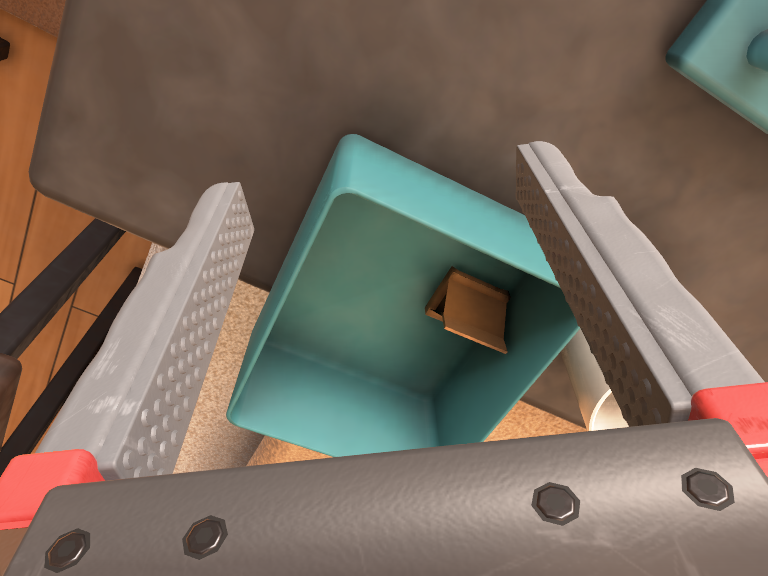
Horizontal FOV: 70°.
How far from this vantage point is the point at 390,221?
14.55 inches

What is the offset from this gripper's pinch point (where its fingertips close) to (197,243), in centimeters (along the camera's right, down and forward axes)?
(-4.4, 1.9, -3.3)

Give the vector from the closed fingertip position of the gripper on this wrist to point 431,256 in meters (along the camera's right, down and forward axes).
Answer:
(0.034, 0.008, 0.219)

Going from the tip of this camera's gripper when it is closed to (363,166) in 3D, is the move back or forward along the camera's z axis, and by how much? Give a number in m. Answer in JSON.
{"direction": "forward", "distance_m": 0.129}

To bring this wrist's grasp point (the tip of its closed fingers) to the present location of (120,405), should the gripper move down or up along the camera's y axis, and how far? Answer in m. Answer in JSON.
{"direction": "down", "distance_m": 0.049}

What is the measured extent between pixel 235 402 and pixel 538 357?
0.617 ft

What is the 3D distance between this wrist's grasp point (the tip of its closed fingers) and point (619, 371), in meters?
0.094

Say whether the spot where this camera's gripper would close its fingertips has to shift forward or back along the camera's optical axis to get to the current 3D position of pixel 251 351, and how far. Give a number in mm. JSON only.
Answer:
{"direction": "forward", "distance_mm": 178}

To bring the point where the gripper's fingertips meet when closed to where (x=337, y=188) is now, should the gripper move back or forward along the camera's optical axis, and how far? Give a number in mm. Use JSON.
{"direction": "forward", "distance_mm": 100}

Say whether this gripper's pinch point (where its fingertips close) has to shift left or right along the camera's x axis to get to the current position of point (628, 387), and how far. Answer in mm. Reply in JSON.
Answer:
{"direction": "right", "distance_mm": 43}

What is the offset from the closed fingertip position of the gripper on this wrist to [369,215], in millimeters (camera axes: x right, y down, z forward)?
(-8, -19, 201)

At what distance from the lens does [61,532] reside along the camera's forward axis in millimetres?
61

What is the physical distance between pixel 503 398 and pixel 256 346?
0.522 feet

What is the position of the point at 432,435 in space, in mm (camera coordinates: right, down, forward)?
(37, 114, 423)

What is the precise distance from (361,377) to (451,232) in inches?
7.76

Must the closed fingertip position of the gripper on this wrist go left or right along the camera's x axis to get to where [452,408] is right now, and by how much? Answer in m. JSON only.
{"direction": "right", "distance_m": 0.053}

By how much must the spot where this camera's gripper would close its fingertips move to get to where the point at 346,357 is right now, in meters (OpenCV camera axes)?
(-0.028, 0.085, 0.267)

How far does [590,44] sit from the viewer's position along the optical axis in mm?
314

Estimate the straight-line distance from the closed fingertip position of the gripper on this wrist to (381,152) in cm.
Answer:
17.1

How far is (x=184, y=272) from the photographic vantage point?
0.123 meters
